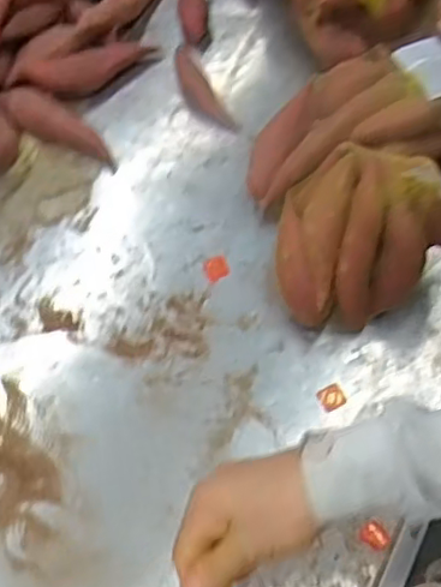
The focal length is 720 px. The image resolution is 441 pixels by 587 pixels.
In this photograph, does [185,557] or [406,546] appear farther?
[406,546]

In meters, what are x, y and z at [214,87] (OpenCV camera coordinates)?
(-0.005, -0.221, 0.800)

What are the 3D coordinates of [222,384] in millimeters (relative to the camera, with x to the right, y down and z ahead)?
(2, 84, 658)

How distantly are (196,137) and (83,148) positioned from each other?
114 mm

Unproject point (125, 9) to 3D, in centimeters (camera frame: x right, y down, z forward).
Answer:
(-9.7, -29.5, 79.2)

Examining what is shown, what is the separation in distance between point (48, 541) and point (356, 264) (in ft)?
1.162

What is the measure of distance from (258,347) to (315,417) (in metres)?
0.084

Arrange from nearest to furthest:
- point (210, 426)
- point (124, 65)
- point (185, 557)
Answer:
1. point (185, 557)
2. point (210, 426)
3. point (124, 65)

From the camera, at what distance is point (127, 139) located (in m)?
0.772

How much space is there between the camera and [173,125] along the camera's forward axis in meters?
0.775

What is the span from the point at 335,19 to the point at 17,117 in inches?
13.13

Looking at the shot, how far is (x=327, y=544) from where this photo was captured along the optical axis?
59.3cm

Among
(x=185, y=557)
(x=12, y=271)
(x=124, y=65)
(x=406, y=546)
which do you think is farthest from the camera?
(x=124, y=65)

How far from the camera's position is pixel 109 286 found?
0.708 m

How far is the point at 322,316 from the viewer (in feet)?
2.073

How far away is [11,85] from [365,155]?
1.267 ft

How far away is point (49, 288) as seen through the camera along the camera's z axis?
28.01 inches

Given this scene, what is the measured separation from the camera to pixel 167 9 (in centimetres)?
82.5

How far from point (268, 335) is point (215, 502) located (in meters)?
0.282

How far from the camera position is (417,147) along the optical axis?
0.678 m

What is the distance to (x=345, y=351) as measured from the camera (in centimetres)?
66.3

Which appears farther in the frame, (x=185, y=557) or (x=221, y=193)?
(x=221, y=193)

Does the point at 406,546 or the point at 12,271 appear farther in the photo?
the point at 12,271
